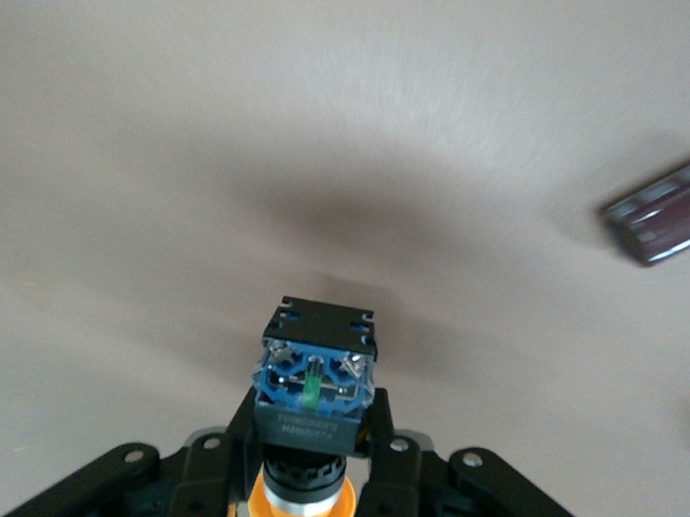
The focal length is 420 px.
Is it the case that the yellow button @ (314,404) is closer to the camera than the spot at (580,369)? Yes.
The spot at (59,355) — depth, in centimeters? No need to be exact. 23 cm.
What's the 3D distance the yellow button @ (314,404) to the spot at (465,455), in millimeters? 45 mm.
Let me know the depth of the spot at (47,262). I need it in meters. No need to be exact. 0.22 m.
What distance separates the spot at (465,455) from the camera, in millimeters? 110 mm.
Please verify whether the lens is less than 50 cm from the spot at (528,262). Yes.
